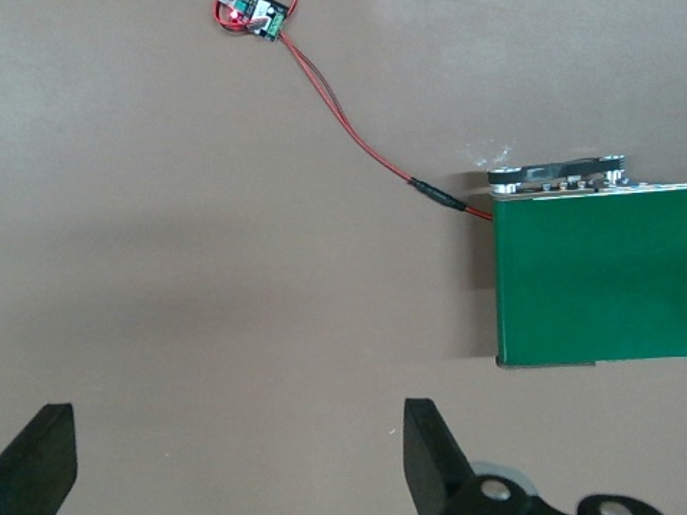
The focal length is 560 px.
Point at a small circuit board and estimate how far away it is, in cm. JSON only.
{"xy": [262, 10], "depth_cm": 52.2}
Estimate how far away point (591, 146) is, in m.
0.522
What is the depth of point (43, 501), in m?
0.129
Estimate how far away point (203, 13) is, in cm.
53.9
